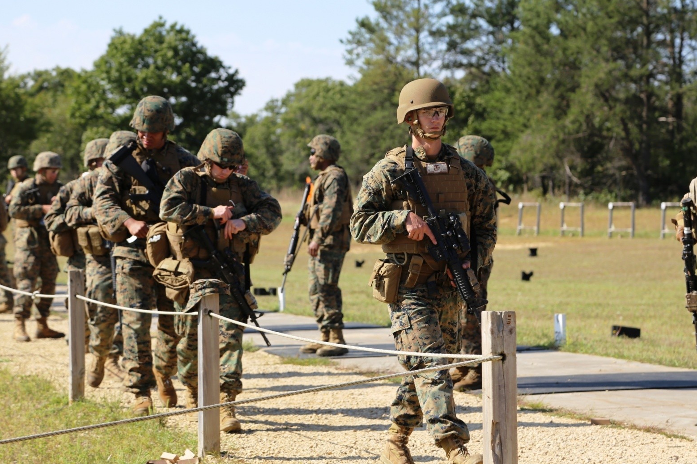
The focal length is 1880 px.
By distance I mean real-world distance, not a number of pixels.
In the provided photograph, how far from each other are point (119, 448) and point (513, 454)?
5301mm

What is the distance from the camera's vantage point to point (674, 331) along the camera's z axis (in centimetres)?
2516

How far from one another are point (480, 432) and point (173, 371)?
3098 mm

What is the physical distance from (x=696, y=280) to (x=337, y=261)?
333 inches

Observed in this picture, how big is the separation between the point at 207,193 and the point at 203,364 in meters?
2.05

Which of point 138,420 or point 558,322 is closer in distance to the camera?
point 138,420

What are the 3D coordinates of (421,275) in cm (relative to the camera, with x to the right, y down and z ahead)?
(43, 25, 1113)

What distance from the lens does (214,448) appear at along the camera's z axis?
12.6 m

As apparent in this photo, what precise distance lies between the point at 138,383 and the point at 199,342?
300cm

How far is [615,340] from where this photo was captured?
908 inches

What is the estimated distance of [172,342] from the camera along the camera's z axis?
15.2 meters

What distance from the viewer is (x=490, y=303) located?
32248 mm

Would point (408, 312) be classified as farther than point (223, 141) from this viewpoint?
No

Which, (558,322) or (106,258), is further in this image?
(558,322)

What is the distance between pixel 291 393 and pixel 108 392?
8.20m

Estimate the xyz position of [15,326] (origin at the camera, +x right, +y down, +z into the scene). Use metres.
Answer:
(-4.51, 1.28, 25.54)

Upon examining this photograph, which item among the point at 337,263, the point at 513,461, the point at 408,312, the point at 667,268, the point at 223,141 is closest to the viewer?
the point at 513,461

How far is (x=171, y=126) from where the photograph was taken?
15869 mm

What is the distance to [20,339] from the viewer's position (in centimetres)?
2505

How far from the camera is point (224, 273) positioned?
14194 mm

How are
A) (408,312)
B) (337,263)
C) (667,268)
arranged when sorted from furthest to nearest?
(667,268)
(337,263)
(408,312)

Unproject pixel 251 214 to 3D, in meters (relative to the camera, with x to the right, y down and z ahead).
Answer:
(-0.74, -0.14, 14.47)

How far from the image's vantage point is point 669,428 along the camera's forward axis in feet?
44.3
